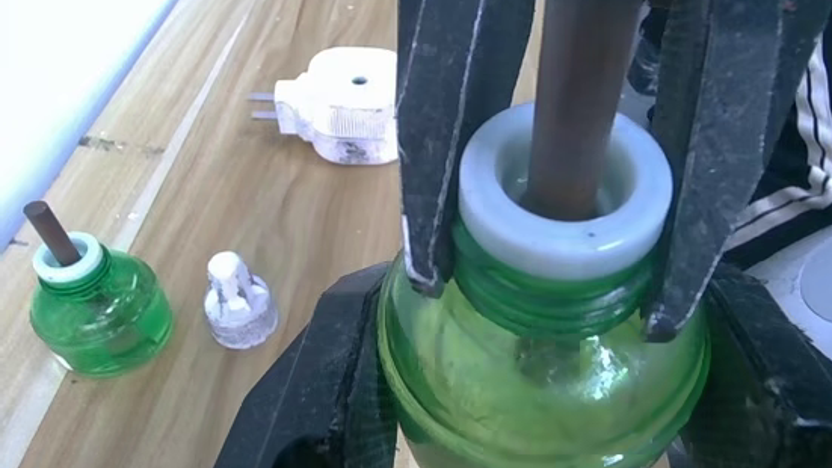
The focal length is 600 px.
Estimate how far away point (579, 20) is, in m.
0.050
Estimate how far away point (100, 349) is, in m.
0.223
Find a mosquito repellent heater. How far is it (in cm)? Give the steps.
Location: (345, 104)
Endpoints: (324, 52), (326, 158)
Span in the image = √((326 − 324)² + (158 − 52)²) = 106 px
Physical span ≈ 5.8 cm
Depth = focal length × physical span / span in the image = 600 × 5.8 / 106 = 32.8 cm
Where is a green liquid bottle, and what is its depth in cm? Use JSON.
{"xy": [544, 375], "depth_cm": 6.5}
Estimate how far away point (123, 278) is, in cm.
22.4
